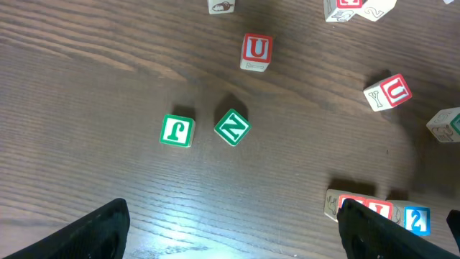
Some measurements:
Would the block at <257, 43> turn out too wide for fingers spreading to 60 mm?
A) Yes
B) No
B)
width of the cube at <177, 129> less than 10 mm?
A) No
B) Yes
A)
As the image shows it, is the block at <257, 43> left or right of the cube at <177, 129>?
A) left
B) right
B)
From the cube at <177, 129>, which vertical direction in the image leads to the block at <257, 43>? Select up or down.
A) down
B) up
B)
